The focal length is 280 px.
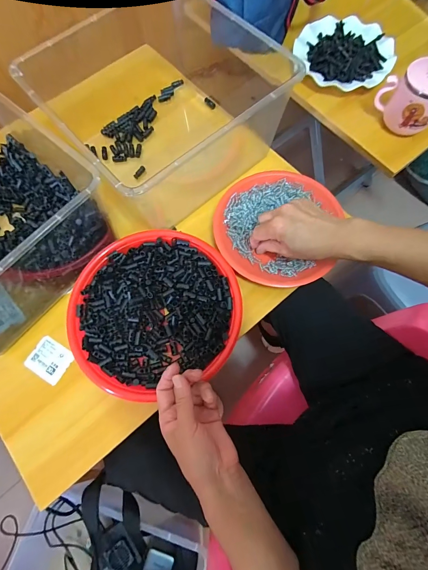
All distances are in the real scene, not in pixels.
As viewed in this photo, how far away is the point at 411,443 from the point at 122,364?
0.34 m

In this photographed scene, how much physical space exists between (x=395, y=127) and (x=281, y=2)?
0.30 meters

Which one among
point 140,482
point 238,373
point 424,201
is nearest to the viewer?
point 140,482

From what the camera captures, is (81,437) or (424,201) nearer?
(81,437)

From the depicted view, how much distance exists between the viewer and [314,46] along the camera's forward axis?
561 millimetres

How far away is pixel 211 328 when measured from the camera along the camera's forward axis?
0.40 metres

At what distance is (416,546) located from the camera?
0.692 ft

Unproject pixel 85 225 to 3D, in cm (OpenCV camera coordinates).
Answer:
(-18.6, -8.5, 41.1)

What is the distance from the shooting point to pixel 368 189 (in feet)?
3.33

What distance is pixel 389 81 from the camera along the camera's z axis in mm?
472

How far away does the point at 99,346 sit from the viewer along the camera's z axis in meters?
0.39

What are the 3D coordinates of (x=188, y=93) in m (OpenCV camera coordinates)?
(-0.049, -0.371, 0.557)

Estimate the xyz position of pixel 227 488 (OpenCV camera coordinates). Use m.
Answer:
(0.014, 0.208, 0.285)

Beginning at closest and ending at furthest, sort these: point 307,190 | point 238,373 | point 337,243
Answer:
point 337,243 < point 307,190 < point 238,373

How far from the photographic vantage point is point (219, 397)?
0.82 metres

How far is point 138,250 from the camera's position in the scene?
437mm

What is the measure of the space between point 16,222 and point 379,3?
860 millimetres

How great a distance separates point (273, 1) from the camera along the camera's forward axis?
49.7 cm

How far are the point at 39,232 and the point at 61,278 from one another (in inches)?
4.50

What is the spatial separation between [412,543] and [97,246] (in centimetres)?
46.7

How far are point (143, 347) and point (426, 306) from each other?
1.346 ft

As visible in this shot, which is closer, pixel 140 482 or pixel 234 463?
pixel 234 463

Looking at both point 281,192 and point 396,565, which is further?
point 281,192
